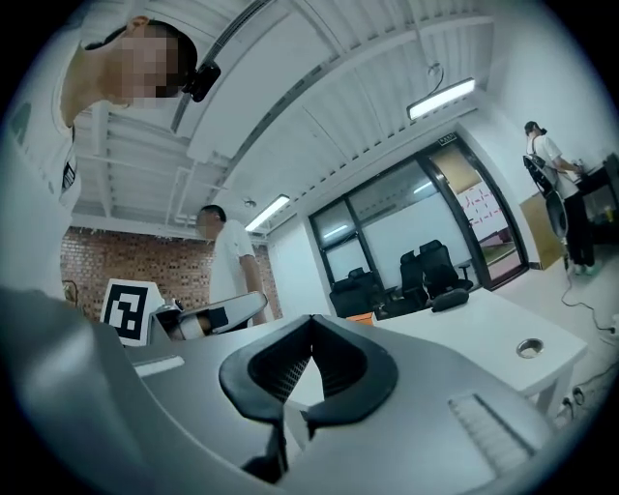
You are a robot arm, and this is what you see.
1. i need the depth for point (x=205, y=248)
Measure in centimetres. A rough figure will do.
Approx. 264 cm
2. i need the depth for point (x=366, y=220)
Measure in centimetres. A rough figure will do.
Approx. 269 cm
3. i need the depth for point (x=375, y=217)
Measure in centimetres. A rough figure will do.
Approx. 259 cm
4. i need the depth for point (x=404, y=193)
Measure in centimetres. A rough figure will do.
Approx. 229 cm
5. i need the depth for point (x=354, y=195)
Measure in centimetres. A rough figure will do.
Approx. 286 cm
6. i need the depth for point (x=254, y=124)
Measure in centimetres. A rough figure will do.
Approx. 115 cm
